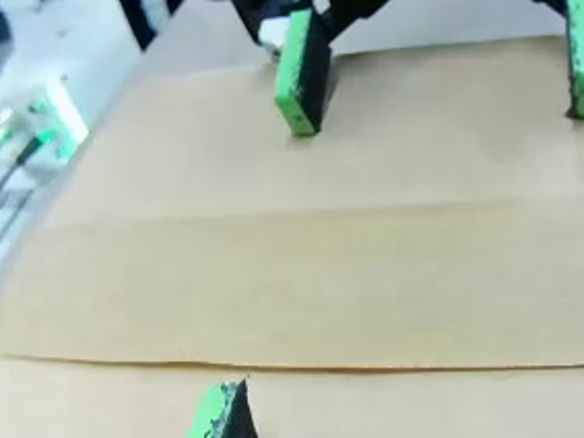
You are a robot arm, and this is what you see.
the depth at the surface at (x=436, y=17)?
Maybe 20.3 in.
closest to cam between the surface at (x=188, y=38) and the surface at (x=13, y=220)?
The closer one is the surface at (x=188, y=38).
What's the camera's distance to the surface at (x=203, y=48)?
It's roughly 22.3 in from the lens.
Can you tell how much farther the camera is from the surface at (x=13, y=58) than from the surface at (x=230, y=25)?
6.0 in behind.
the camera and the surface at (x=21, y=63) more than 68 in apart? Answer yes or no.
No.
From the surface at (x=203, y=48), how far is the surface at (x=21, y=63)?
Around 10.2 in, point to point.
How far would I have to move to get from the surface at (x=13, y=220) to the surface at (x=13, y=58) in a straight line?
Close to 6.5 in.
